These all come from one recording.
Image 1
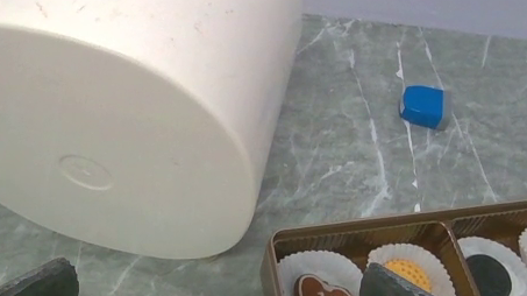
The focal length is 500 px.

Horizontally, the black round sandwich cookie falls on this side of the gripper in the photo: right
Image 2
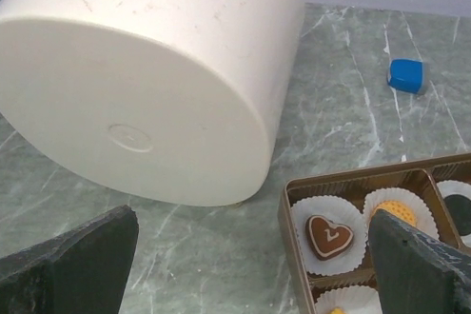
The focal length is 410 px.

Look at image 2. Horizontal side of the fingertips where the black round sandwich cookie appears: right
